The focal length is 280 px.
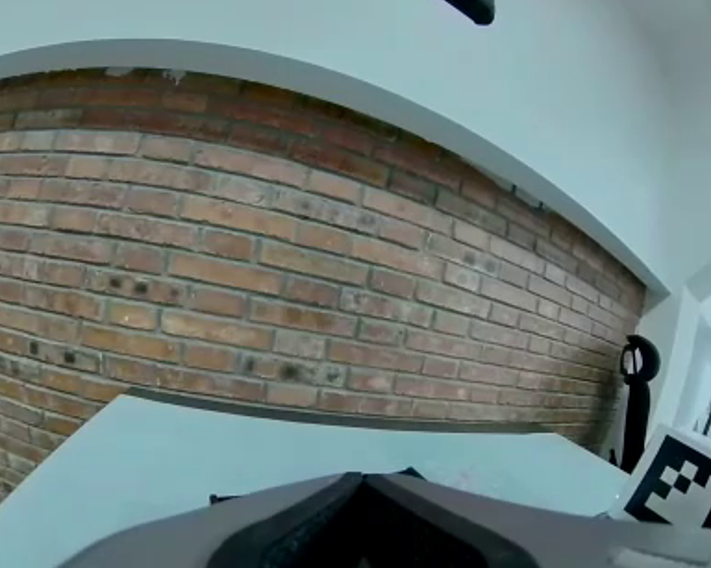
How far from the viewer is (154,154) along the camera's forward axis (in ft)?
1.63

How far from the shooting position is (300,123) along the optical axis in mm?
578

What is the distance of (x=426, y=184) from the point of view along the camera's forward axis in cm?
65.8

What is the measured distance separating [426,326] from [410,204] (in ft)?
0.95

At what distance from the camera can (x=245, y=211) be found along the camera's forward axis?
0.55 metres

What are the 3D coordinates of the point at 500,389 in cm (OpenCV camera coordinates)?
(43.2, 29.8, 72.6)

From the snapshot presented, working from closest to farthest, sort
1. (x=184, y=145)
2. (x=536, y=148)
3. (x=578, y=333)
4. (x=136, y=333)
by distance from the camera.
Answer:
(x=136, y=333), (x=184, y=145), (x=536, y=148), (x=578, y=333)

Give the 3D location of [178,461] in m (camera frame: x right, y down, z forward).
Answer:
(-0.250, 0.237, 0.299)

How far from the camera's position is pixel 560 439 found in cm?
64.9

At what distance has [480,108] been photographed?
0.54m

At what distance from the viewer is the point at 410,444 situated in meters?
0.50

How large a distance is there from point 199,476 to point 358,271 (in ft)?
1.57

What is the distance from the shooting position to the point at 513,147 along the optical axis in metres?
0.57

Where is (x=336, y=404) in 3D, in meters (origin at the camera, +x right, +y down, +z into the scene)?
(-0.045, 0.271, 0.591)

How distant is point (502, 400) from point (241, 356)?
734mm

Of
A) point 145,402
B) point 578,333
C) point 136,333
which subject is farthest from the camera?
point 578,333

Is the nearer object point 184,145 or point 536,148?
point 184,145

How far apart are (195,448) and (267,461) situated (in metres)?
0.11

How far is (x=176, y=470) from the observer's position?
0.28m

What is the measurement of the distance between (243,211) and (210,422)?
1.345ft

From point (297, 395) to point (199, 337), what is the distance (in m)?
0.24

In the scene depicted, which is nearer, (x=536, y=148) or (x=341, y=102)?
(x=341, y=102)
